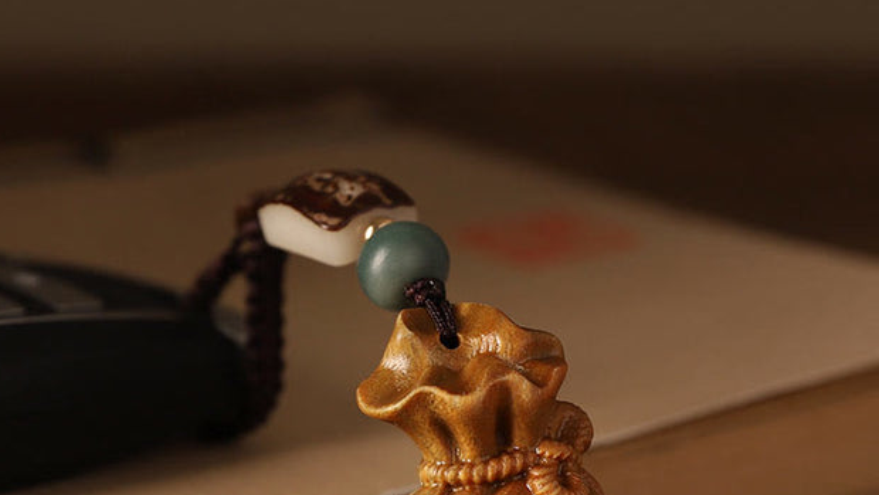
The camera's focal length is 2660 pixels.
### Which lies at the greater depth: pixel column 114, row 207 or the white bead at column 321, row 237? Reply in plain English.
Between the white bead at column 321, row 237 and pixel column 114, row 207, the one that lies farther from the camera is pixel column 114, row 207.

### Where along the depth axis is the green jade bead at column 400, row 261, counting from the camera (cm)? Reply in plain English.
The depth of the green jade bead at column 400, row 261 is 26.3 centimetres.

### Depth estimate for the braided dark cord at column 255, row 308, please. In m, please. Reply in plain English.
The braided dark cord at column 255, row 308 appears at a camera distance of 0.296 metres.

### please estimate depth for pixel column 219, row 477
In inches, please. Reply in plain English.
Pixel column 219, row 477 has a depth from the camera of 11.6 inches.

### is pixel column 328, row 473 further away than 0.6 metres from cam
no

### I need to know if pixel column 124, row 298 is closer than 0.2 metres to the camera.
no

